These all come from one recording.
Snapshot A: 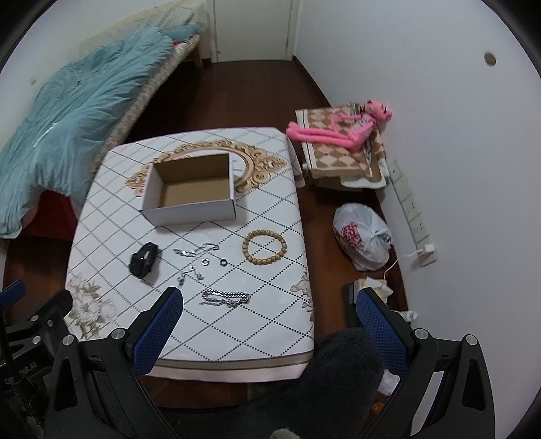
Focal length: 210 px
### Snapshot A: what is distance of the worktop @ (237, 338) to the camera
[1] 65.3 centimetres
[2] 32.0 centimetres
[2]

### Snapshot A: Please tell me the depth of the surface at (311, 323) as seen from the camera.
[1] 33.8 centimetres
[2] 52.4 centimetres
[1]

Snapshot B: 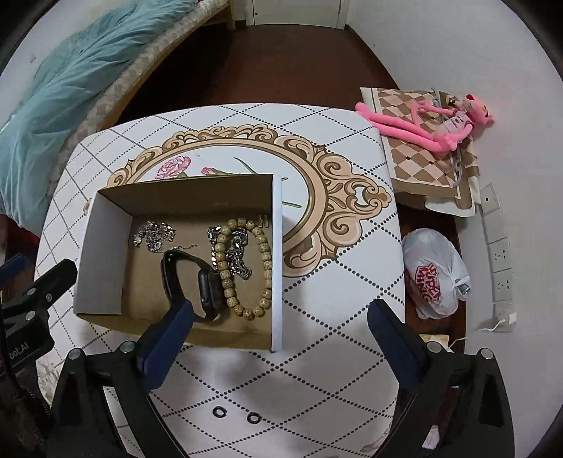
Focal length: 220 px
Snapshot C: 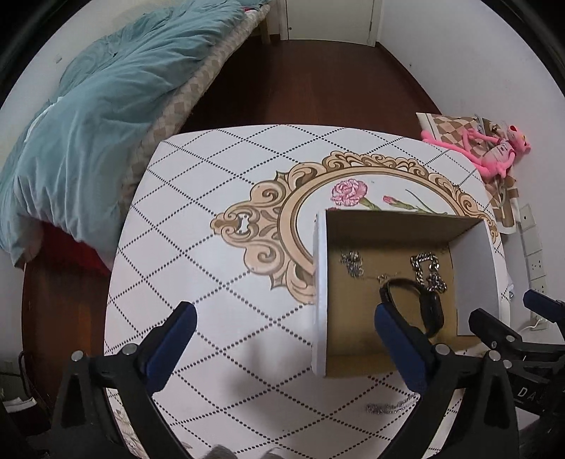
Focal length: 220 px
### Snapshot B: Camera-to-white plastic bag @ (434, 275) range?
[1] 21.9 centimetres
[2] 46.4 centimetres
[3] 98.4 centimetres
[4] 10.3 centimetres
[2]

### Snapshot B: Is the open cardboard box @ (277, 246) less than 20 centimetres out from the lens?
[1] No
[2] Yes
[2]

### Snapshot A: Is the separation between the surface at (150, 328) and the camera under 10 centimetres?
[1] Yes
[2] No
[1]

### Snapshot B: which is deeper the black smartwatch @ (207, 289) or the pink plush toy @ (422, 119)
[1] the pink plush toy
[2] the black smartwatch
[1]

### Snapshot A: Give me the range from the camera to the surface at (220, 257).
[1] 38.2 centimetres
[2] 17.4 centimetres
[1]

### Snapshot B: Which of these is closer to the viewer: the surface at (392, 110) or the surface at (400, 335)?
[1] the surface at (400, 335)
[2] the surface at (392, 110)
[1]

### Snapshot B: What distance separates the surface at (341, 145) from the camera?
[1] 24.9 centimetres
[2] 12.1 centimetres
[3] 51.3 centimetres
[1]

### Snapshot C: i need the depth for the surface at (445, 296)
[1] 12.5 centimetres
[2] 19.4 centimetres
[2]

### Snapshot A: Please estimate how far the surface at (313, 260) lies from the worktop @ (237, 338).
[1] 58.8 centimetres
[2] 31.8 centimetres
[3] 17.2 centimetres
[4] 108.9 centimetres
[1]

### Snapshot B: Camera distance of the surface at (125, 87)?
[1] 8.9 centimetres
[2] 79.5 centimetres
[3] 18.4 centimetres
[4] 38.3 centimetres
[4]

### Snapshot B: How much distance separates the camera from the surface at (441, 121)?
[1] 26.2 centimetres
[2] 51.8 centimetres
[2]

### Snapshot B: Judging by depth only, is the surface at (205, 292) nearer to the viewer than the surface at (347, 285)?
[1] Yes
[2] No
[1]

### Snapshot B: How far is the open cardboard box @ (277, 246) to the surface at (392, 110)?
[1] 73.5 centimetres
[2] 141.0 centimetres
[1]

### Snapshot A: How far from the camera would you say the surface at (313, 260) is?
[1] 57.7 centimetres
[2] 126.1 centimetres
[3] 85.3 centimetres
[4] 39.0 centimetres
[3]

